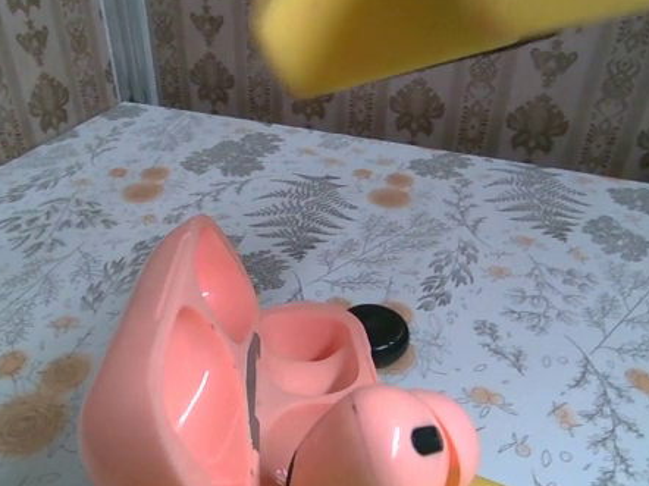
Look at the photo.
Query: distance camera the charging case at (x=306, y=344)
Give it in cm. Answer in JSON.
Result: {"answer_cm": 10.4}
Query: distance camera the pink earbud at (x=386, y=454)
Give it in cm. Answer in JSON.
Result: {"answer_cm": 5.3}
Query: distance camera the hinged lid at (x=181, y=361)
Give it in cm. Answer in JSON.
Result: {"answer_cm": 6.4}
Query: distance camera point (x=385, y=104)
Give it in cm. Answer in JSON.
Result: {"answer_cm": 72.1}
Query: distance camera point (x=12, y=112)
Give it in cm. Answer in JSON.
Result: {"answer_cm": 64.3}
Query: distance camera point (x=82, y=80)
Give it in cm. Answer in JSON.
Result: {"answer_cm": 74.0}
